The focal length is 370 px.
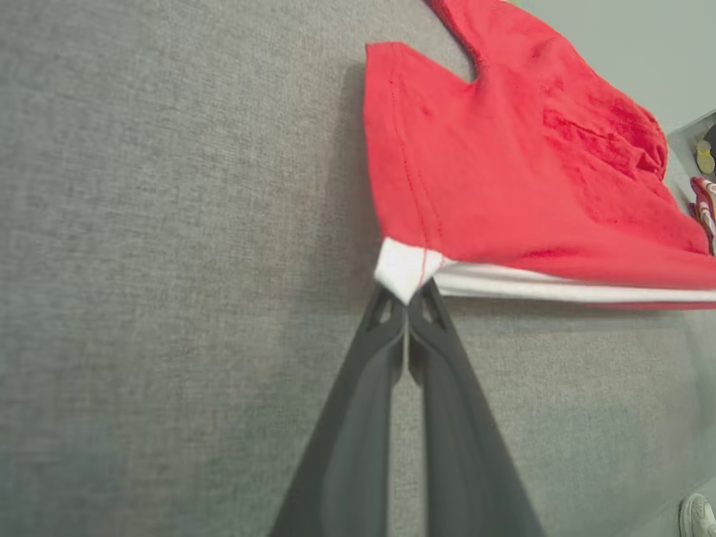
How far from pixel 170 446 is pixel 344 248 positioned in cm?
7.8

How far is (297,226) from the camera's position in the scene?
130mm

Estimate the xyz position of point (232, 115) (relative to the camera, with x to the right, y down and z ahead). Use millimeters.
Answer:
(-43, -53, 129)

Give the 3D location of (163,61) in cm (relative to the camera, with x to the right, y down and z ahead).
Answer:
(-6.4, -6.8, 12.2)

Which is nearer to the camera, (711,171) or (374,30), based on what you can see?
(374,30)

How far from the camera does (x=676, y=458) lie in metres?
0.23

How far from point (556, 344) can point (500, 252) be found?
7.4 centimetres

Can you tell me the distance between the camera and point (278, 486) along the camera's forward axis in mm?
110

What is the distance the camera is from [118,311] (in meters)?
0.10

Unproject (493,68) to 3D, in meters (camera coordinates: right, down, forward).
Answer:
(0.082, -0.121, 0.209)

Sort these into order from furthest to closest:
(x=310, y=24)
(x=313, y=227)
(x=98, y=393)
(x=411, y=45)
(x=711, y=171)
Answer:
1. (x=711, y=171)
2. (x=411, y=45)
3. (x=310, y=24)
4. (x=313, y=227)
5. (x=98, y=393)

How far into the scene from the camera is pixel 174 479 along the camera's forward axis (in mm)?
98

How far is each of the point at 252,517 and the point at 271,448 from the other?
0.02m

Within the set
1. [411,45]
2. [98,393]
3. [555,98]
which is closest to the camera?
[98,393]

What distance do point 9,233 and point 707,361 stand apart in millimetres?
445

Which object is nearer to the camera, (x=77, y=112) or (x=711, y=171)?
(x=77, y=112)

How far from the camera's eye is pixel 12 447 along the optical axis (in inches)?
3.33

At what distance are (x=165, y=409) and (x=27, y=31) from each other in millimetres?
114

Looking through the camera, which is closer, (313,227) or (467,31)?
(313,227)

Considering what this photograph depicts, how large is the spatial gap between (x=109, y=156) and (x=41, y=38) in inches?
1.61

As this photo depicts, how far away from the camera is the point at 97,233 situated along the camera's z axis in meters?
0.10

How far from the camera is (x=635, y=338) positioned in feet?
0.74

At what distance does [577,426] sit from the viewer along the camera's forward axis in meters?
0.18
